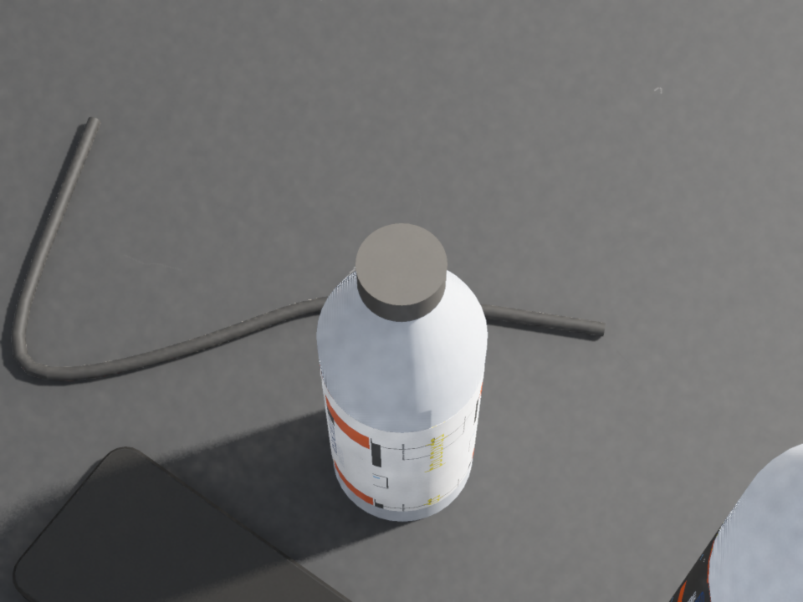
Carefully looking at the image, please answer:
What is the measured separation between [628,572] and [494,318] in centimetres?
12.9

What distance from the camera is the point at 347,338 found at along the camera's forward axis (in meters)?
0.503

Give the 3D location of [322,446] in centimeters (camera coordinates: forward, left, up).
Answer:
(64.4, 3.5, -6.5)

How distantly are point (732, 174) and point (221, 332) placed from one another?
0.257 metres

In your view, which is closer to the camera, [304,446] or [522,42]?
[304,446]

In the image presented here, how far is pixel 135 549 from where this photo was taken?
0.616 m

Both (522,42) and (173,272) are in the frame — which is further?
(522,42)

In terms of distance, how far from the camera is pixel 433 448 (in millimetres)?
551

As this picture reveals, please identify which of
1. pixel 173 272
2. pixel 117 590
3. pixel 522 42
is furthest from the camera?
pixel 522 42

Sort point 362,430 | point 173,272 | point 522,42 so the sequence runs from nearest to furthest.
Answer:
point 362,430, point 173,272, point 522,42

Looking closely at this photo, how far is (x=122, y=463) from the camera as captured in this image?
632 mm

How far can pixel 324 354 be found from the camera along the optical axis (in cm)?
51.8

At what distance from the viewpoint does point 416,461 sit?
0.558m

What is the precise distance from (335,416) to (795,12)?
35.4 cm

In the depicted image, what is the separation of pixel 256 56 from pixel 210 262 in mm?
118

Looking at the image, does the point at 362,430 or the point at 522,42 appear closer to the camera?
the point at 362,430

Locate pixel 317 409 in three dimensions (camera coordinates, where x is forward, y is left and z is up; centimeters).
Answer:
(65.2, 3.8, -4.9)

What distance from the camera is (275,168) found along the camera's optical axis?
2.314 feet

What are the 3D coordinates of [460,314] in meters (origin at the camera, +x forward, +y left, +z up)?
(0.505, -0.021, -0.005)

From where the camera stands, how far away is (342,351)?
19.96 inches

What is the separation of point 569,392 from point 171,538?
0.187 meters

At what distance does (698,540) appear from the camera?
2.052 feet

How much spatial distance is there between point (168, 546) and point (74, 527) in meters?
0.042
